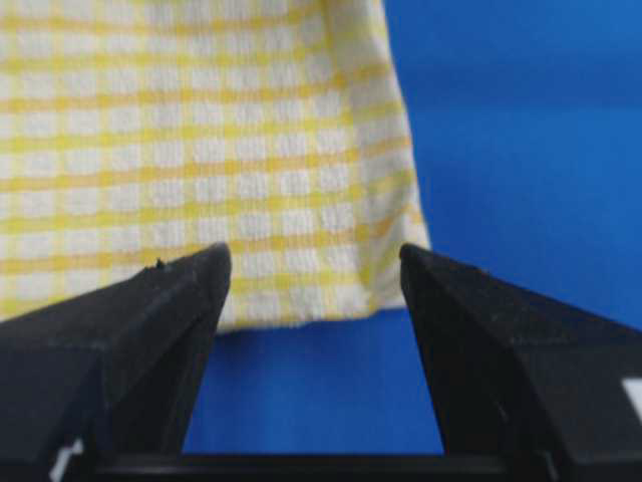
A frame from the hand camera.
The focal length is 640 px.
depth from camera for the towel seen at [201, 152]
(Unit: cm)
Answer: 20.8 cm
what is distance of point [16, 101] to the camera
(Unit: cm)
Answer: 20.6 cm
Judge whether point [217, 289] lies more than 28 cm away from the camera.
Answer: nope
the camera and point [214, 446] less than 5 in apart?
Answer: nope
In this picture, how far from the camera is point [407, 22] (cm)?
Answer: 23.4 cm
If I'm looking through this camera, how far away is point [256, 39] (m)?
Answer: 0.219 m
